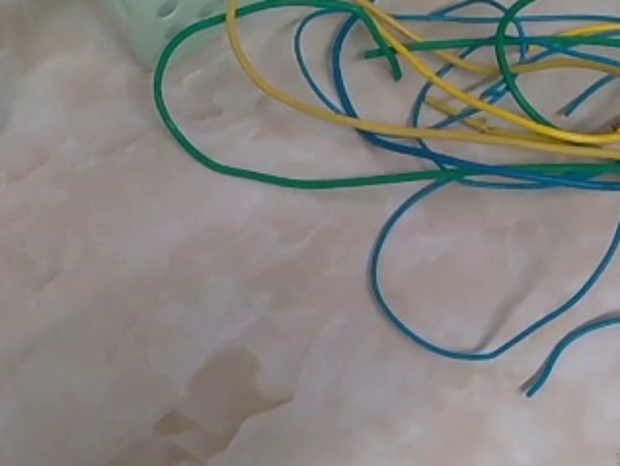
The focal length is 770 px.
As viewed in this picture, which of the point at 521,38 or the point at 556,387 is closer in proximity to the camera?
the point at 556,387

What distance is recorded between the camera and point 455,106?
290 millimetres

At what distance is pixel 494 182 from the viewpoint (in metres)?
0.28

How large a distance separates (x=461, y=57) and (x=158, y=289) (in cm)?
14.3

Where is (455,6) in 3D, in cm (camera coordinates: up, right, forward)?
(8.9, 5.7, 29.8)

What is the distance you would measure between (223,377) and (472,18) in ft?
0.54

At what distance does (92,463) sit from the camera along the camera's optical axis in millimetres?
251

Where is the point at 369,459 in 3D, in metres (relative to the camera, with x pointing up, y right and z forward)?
(-0.070, 0.018, 0.248)

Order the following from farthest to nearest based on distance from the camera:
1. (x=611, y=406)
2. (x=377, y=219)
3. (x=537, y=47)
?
(x=537, y=47) > (x=377, y=219) > (x=611, y=406)

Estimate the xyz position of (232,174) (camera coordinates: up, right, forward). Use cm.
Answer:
(2.2, -2.9, 28.3)

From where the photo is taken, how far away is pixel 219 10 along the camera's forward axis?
0.29 meters

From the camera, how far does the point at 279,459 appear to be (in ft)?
0.82

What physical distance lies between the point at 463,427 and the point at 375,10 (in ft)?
0.51

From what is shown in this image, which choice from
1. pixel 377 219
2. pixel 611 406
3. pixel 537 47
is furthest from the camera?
pixel 537 47

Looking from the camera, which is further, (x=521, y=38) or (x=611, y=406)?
(x=521, y=38)

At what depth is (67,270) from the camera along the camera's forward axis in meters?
0.27

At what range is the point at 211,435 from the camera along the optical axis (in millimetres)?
252

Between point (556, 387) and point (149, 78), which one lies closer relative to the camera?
point (556, 387)

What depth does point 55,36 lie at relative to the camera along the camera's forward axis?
0.31 metres

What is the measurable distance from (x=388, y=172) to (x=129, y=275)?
0.329ft

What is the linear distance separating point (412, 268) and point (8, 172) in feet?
0.51

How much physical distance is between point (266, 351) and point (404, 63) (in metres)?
0.12

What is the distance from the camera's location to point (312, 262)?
10.67 inches
